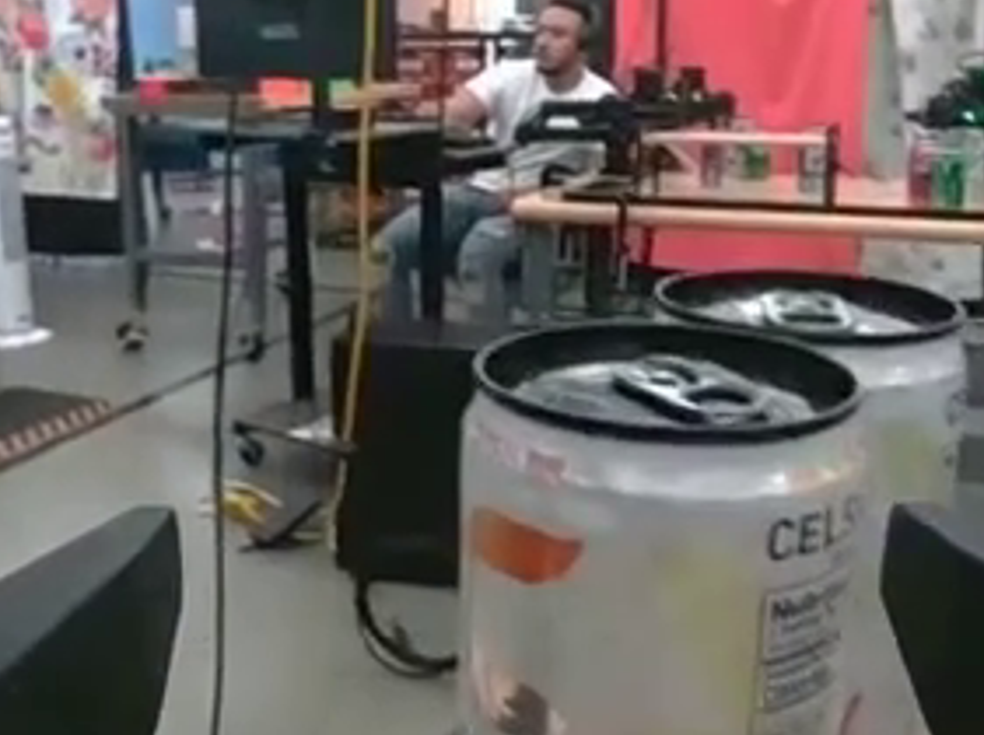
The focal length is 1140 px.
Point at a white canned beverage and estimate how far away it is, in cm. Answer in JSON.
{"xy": [670, 519], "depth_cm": 13.8}
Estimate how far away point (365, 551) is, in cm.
241.4
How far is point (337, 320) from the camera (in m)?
3.515
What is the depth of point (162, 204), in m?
4.878
